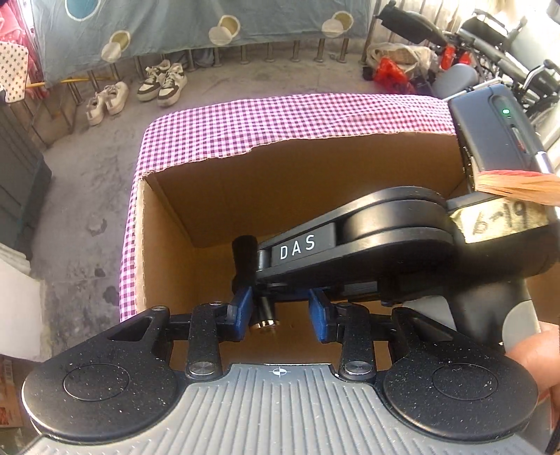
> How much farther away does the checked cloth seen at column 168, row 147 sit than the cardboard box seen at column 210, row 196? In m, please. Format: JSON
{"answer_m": 0.109}
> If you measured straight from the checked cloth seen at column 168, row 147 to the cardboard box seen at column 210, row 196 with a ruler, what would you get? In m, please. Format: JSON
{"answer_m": 0.159}
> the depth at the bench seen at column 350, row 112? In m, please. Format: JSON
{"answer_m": 0.328}
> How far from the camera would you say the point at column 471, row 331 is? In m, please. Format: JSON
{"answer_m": 0.066}
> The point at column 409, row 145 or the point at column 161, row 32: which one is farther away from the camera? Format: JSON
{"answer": "point at column 161, row 32"}
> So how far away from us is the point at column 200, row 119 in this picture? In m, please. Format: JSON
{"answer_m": 0.308}
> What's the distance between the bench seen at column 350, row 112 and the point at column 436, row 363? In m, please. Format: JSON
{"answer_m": 0.342}
